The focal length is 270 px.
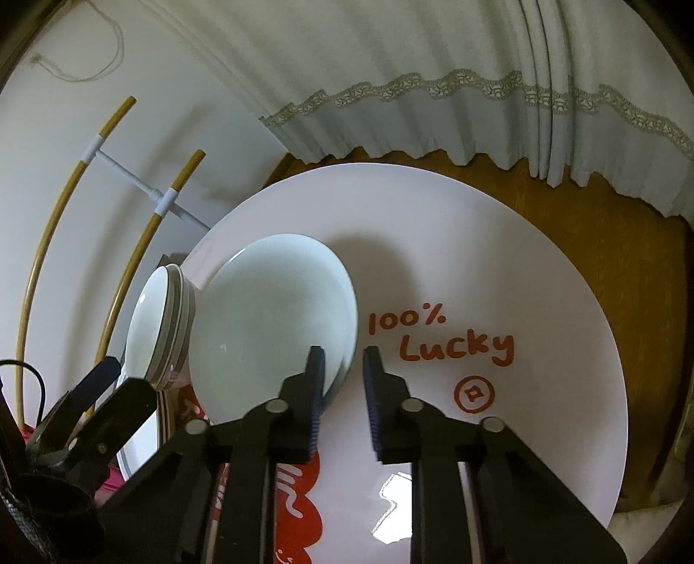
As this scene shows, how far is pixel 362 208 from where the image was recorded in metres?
0.216

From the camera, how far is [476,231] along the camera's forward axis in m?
0.158

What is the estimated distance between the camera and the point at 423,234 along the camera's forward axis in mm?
177

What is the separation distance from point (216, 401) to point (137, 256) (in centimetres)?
112.5

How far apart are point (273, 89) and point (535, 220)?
1.296m

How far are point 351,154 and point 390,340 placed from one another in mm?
1450

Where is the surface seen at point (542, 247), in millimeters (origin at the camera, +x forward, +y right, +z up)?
(129, 124, 24)

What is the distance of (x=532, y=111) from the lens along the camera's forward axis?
21.26 inches

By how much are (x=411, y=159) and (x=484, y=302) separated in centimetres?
120.9

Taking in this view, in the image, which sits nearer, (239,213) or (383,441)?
(383,441)

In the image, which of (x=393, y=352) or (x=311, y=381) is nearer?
(x=311, y=381)

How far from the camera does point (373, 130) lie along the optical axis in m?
1.087

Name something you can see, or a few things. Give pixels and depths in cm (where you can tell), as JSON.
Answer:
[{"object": "stacked bowls", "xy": [161, 321]}, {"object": "table", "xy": [499, 260], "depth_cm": 14.3}, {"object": "single bowl", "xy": [273, 330], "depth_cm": 15.7}]

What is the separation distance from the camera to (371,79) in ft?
2.610

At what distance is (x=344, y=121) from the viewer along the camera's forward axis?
110.1 cm

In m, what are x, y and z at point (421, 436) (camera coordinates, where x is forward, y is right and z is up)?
(0.061, 0.021, -0.041)

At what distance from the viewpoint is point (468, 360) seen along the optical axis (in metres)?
0.133

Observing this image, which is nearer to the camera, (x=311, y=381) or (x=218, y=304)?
(x=311, y=381)
